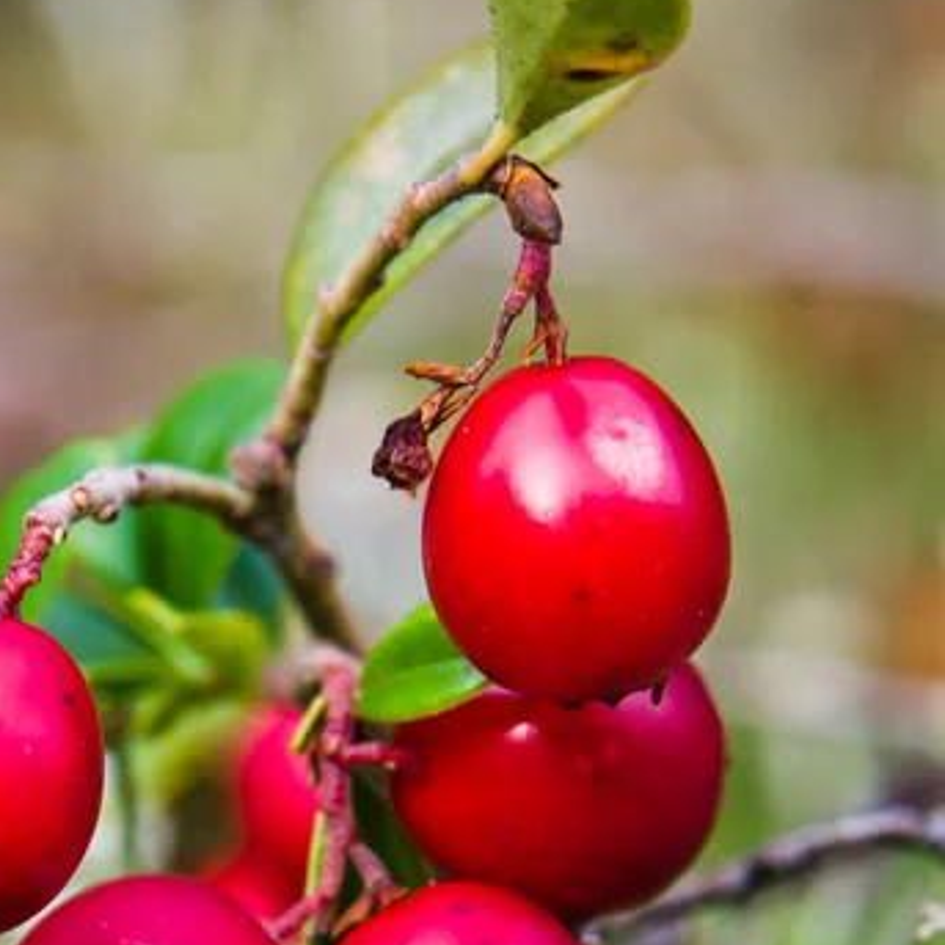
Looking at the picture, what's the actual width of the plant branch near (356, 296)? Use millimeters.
1 mm
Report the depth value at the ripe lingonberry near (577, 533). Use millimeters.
73 mm
